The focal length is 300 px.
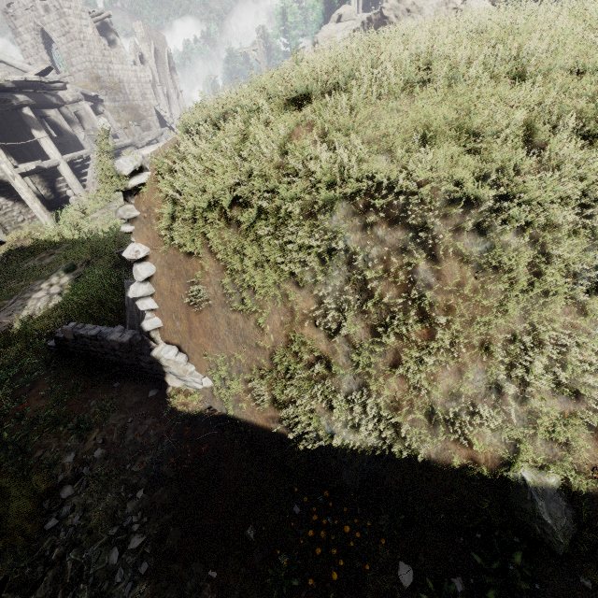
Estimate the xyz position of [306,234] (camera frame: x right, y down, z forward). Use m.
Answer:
(0.08, -0.62, 2.87)

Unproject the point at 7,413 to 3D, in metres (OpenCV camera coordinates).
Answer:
(-4.67, 1.83, 4.78)

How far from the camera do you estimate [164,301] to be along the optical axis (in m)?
4.18

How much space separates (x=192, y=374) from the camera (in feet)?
14.0

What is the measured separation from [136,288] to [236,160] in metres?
2.27

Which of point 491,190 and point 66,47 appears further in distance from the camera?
point 66,47

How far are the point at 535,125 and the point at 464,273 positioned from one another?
3.84ft

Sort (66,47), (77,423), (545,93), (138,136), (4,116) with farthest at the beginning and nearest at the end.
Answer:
(66,47)
(138,136)
(4,116)
(77,423)
(545,93)

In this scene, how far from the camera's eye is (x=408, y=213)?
2525 mm

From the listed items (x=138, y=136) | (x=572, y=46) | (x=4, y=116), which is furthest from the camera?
(x=138, y=136)

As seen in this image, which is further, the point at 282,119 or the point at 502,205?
the point at 282,119

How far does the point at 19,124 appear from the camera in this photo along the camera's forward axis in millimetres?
13391

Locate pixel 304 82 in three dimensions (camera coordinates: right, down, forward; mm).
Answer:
(48, -2002, 2768)

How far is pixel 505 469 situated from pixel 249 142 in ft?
11.8

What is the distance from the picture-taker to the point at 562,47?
2.44m

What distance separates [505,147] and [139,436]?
5.11 metres

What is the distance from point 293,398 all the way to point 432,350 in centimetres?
147

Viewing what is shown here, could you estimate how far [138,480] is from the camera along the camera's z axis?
141 inches

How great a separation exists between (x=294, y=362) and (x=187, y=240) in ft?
6.13

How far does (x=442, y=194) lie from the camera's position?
7.96ft

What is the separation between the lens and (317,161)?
2.56 metres

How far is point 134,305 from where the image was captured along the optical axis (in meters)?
5.70

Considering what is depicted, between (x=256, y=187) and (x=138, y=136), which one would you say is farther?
(x=138, y=136)
